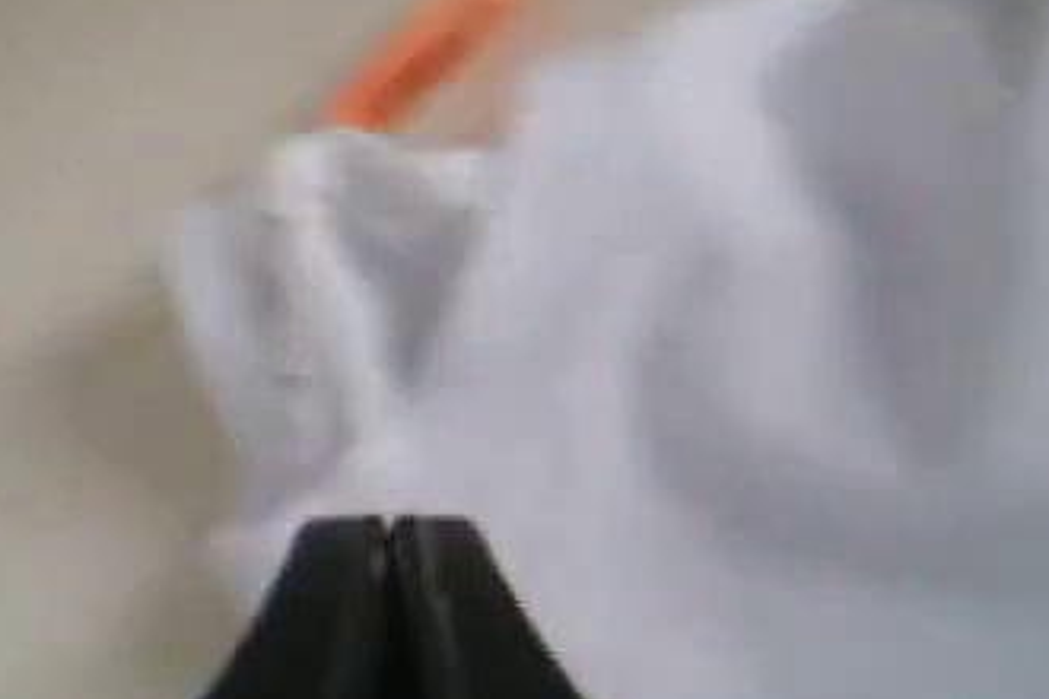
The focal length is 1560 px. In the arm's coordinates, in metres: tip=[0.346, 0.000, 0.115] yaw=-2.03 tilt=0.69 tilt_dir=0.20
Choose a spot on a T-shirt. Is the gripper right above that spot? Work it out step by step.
T-shirt: pixel (891, 366)
Spot straight below the gripper: (803, 555)
Error right in the picture ~ 0.014 m
Error up in the picture ~ 0.029 m
Picture right, in the arm's axes = (cos(yaw), sin(yaw)) = (cos(-2.03), sin(-2.03)) = (-0.443, -0.896)
Picture up, in the arm's axes = (-sin(yaw), cos(yaw)) = (0.896, -0.443)
Move = error right * picture right + error up * picture up = 0.014 * (-0.443, -0.896) + 0.029 * (0.896, -0.443) = (0.020, -0.025) m
New position = tip + move = (0.346, 0.000) + (0.020, -0.025) = (0.366, -0.025) m
Distance to move = sqrt(0.020**2 + (-0.025)**2) = 0.032 m
Lined up (within 0.02 m)? 0.032 >= 0.02, so no
